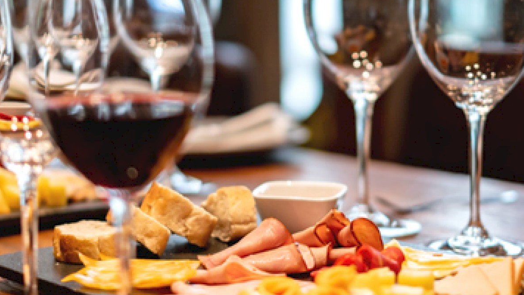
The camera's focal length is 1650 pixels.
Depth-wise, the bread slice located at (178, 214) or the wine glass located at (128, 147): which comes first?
the wine glass
